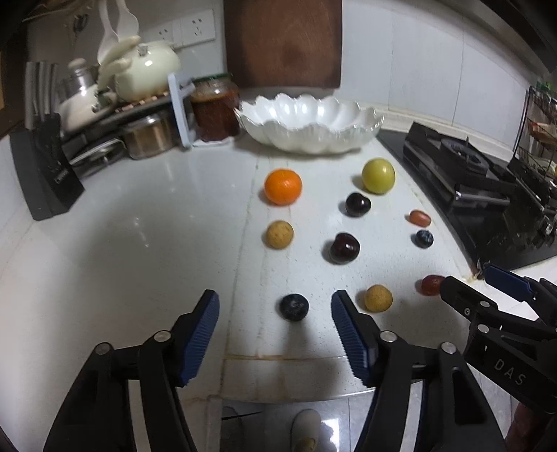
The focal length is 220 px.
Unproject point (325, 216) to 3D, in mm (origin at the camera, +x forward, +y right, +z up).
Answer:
(246, 54, 11)

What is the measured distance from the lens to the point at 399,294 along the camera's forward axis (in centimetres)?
16.8

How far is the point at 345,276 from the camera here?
18.7 centimetres

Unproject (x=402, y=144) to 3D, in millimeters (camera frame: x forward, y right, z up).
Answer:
(411, 275, 183)

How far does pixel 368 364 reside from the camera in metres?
0.064

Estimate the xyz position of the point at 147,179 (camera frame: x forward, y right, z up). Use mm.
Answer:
(341, -233, 87)

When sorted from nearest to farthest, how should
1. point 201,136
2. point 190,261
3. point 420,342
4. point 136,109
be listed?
point 420,342 < point 190,261 < point 136,109 < point 201,136

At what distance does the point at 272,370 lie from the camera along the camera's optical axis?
130mm

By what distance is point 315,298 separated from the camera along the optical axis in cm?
17.2

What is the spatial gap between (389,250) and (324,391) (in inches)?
5.87

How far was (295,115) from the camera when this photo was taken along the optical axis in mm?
481

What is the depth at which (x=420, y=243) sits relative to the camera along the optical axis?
0.203m

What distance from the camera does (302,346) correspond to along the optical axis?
0.143 metres

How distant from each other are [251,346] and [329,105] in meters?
0.522

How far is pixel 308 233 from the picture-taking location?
8.94 inches

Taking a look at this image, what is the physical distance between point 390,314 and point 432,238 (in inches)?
4.14

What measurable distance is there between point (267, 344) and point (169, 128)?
1.486 ft

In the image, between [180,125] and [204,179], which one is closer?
[204,179]

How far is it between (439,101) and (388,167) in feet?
1.617

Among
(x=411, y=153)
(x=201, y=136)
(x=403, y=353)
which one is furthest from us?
(x=201, y=136)

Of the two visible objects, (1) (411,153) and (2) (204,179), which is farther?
(1) (411,153)

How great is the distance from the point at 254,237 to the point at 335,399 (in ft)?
0.547
